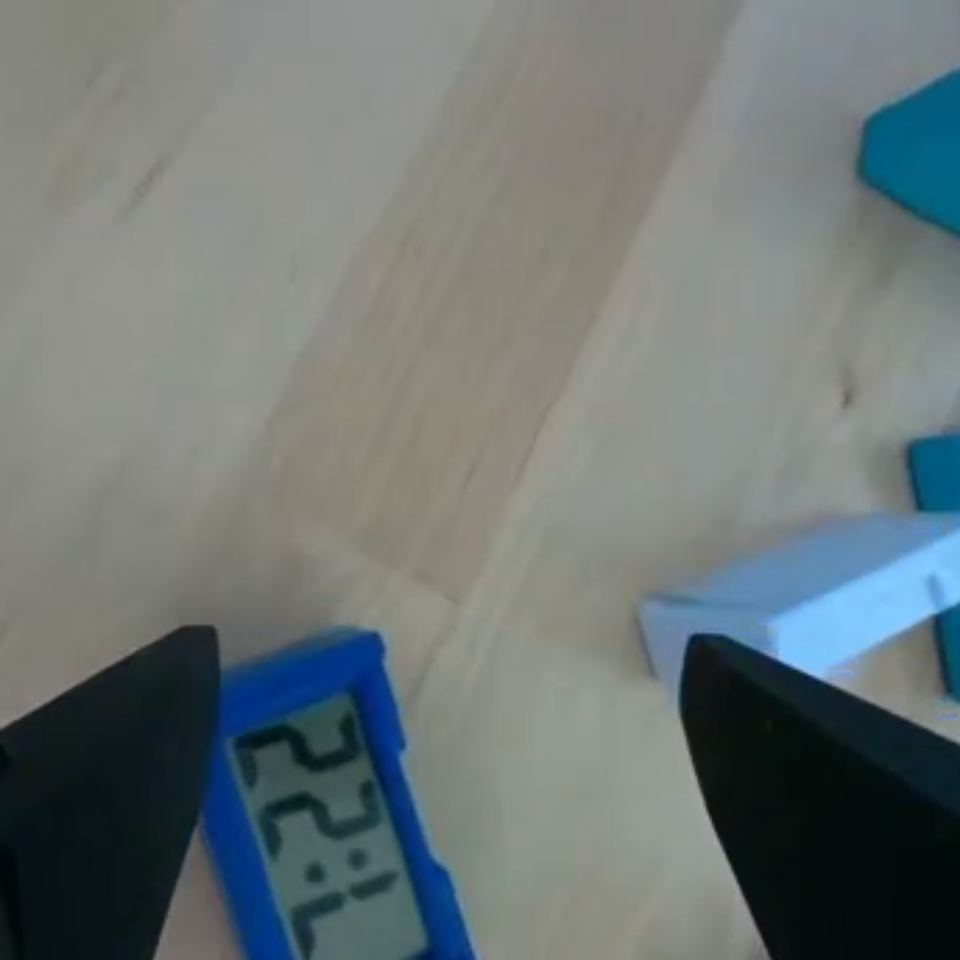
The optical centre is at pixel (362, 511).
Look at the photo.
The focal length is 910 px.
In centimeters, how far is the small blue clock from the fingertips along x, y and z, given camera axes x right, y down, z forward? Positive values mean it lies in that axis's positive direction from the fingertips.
(-1.5, 3.5, 3.5)
